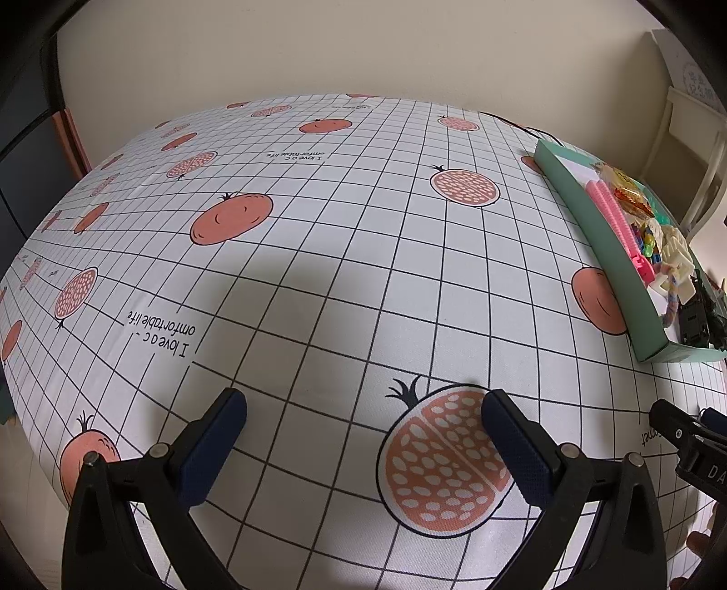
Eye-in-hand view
- Camera-wise, the surface at [501, 277] or the surface at [222, 173], which is closer?
(1) the surface at [222, 173] (2) the surface at [501, 277]
- 2
- Seen from the camera, which is farther off, the surface at [501, 91] or the surface at [200, 344]?
(1) the surface at [501, 91] (2) the surface at [200, 344]
- 1
- What is the depth value of the surface at [507, 511]?
(1) 3.2in (2) 4.8in (3) 7.2in (4) 10.8in
- 1
